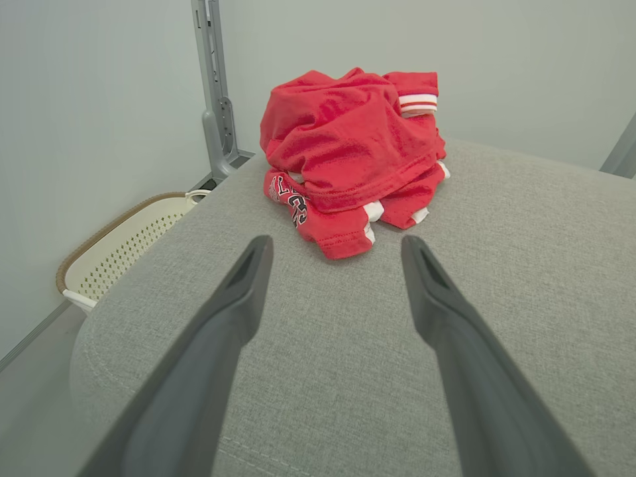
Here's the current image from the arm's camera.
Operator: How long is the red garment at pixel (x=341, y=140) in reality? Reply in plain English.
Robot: Roughly 190mm.
